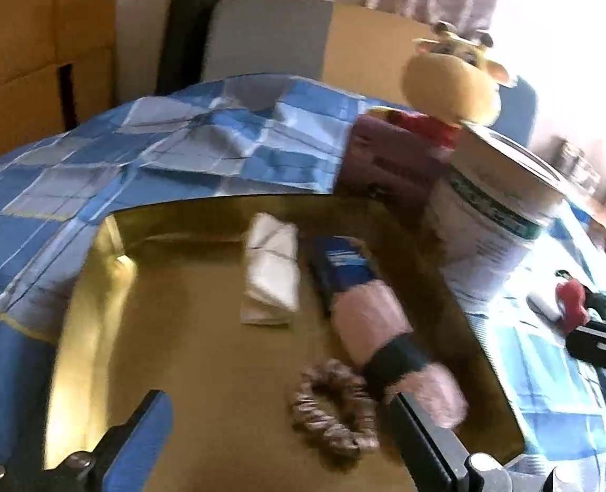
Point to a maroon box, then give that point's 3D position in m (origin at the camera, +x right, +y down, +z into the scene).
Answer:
(387, 163), at (0.088, -0.088, 0.323)

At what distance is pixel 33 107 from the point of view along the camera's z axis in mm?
687

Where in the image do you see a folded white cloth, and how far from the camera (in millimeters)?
[272, 268], 248 millimeters

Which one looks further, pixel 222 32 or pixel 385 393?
pixel 222 32

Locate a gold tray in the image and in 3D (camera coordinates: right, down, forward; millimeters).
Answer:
[198,463], at (-63, 130, 155)

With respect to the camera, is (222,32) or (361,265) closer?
(361,265)

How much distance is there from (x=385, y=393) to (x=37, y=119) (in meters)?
1.164

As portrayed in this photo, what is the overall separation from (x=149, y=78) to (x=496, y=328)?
4.709 feet

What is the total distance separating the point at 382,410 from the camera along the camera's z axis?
19.4 cm

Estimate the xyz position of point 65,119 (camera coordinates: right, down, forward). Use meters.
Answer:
(-0.817, -0.504, 0.865)

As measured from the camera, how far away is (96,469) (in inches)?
2.08

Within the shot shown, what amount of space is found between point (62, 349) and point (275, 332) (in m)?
0.156

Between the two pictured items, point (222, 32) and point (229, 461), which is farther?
point (222, 32)

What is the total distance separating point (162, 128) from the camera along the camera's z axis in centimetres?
58.2

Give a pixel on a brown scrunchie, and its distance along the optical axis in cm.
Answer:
[335, 411], 19.0 cm

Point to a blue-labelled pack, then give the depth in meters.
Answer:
(343,264), 0.271 meters

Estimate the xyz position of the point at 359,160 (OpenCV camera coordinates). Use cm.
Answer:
(5.9, -9.1, 33.0)

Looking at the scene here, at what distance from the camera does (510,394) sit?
0.750 ft

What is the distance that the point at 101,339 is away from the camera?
211 millimetres

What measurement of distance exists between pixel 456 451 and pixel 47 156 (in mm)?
729

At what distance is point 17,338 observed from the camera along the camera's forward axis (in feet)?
0.624

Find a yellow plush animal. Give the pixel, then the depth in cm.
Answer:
(456, 79), 26.9 cm

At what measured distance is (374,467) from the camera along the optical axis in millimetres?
170
